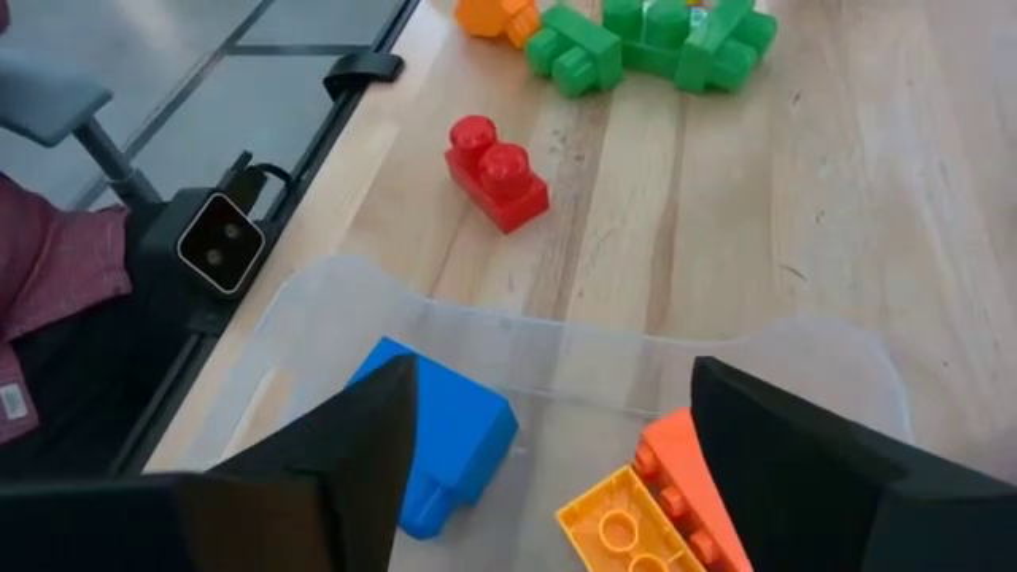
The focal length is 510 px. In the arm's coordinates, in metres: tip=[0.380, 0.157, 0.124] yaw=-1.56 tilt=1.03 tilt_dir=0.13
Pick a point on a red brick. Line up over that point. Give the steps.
Red brick: pixel (496, 172)
Going straight down, the gripper lands at: (589, 494)
Error right in the image ≈ -0.033 m
Error up in the image ≈ 0.156 m
Image right, in the arm's axes = (cos(yaw), sin(yaw)) = (cos(-1.56), sin(-1.56)) = (0.011, -1.000)
Image up, in the arm's axes = (-sin(yaw), cos(yaw)) = (1.000, 0.011)
Move = error right × image right + error up × image up = -0.033 × (0.011, -1.000) + 0.156 × (1.000, 0.011) = (0.156, 0.035) m
Goal = tip + move = (0.380, 0.157) + (0.156, 0.035) = (0.536, 0.192) m
Length of the move = √(0.156² + 0.035²) = 0.160 m
Lined up before moving (within 0.02 m)? 0.160 ≥ 0.02, so no
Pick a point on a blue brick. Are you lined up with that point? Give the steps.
Blue brick: pixel (445, 437)
Going straight down, the gripper lands at: (589, 494)
Error right in the image ≈ -0.051 m
Error up in the image ≈ 0.021 m
Image right, in the arm's axes = (cos(yaw), sin(yaw)) = (cos(-1.56), sin(-1.56)) = (0.011, -1.000)
Image up, in the arm's axes = (-sin(yaw), cos(yaw)) = (1.000, 0.011)
Move = error right × image right + error up × image up = -0.051 × (0.011, -1.000) + 0.021 × (1.000, 0.011) = (0.020, 0.051) m
Goal = tip + move = (0.380, 0.157) + (0.020, 0.051) = (0.400, 0.208) m
Length of the move = √(0.020² + 0.051²) = 0.055 m
Lined up (within 0.02 m)? 0.055 ≥ 0.02, so no
